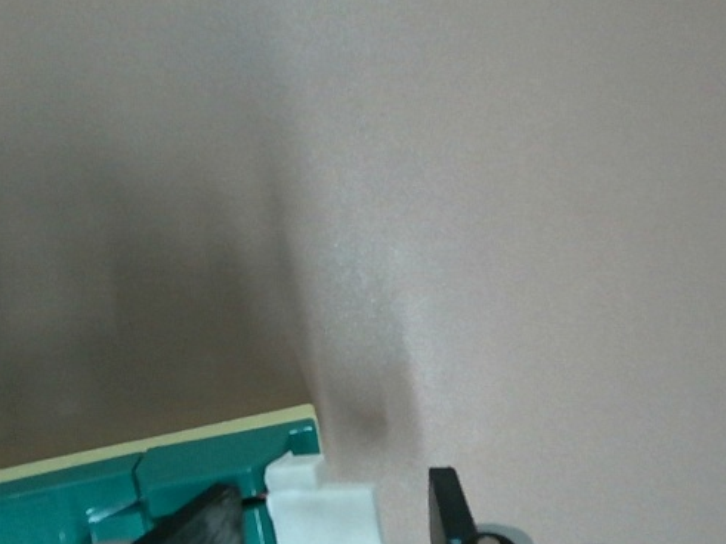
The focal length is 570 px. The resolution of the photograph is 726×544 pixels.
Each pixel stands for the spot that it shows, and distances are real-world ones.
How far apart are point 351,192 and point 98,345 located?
9.7cm

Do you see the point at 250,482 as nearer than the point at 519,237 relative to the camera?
Yes

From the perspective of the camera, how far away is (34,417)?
0.18m

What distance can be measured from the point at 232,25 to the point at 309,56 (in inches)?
1.05

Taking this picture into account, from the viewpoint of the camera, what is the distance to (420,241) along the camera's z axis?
20.2 cm

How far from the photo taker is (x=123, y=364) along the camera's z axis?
7.35 inches

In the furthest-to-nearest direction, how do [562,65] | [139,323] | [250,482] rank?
1. [562,65]
2. [139,323]
3. [250,482]

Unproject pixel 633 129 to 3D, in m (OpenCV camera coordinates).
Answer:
(0.101, -0.053, 0.214)

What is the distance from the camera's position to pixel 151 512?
0.15 metres

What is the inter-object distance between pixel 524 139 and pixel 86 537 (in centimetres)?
18.9

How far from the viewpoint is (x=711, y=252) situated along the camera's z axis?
0.22 m

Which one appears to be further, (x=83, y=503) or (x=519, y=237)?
(x=519, y=237)

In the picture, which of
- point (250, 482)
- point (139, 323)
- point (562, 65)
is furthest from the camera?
point (562, 65)

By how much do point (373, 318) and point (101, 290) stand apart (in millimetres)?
90

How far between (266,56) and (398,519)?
0.17 metres

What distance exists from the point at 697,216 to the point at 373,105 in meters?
0.13

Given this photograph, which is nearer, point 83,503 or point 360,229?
point 83,503

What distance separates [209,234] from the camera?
19.1 centimetres

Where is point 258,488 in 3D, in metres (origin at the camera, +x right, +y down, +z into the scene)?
(-0.028, 0.057, 0.149)

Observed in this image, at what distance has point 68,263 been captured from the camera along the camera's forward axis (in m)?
0.18

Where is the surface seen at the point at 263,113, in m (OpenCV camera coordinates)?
(-0.033, -0.053, 0.194)

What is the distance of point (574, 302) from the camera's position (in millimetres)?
211

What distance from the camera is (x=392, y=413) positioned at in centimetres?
20.1
